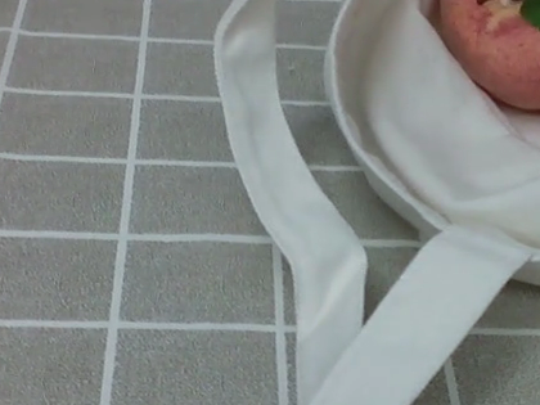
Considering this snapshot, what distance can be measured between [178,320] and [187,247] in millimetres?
33

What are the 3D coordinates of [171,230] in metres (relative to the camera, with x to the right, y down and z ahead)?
(-0.031, 0.009, 0.365)

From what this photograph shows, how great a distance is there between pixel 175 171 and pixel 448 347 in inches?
5.39

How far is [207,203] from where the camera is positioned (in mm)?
377

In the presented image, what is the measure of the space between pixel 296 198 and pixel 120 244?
5.9 cm

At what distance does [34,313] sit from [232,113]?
80 mm

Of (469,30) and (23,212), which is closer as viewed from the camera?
(23,212)

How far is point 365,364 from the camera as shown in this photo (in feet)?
0.935

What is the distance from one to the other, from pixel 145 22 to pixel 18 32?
48 millimetres

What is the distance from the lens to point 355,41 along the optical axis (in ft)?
1.199

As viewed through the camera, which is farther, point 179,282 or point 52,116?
point 52,116

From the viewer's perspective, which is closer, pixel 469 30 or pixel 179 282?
pixel 179 282

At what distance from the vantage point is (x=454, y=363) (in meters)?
0.326

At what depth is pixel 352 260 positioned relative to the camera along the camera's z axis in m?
0.323

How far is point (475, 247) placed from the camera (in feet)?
0.999

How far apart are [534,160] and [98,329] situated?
0.488 ft

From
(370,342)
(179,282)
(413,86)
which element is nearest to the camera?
(370,342)

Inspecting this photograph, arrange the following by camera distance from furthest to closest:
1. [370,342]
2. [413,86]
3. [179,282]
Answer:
[413,86] > [179,282] > [370,342]

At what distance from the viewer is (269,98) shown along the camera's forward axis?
35.2cm

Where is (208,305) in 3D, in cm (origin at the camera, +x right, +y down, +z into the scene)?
(-1.8, 3.0, 33.9)

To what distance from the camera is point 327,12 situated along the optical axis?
1.567 feet

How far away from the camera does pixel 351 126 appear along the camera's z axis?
13.53 inches

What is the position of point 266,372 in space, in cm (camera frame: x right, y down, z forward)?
(-0.1, 4.7, 31.9)
